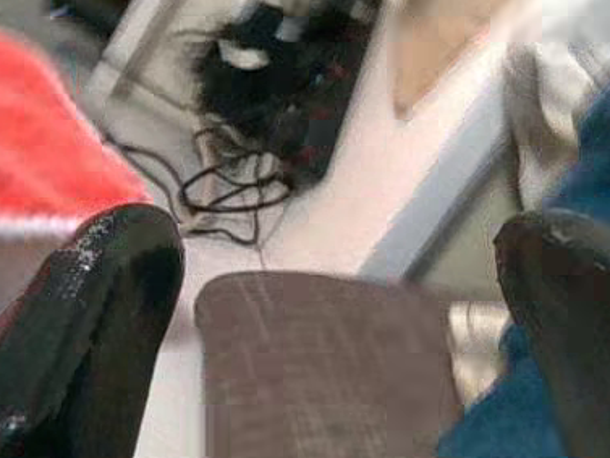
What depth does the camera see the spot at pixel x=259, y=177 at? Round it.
31in

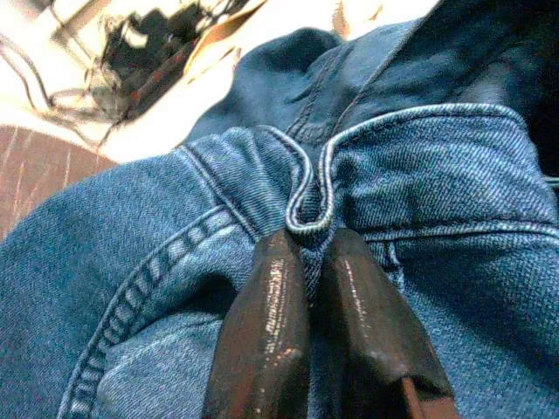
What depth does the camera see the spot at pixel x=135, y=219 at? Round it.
5in

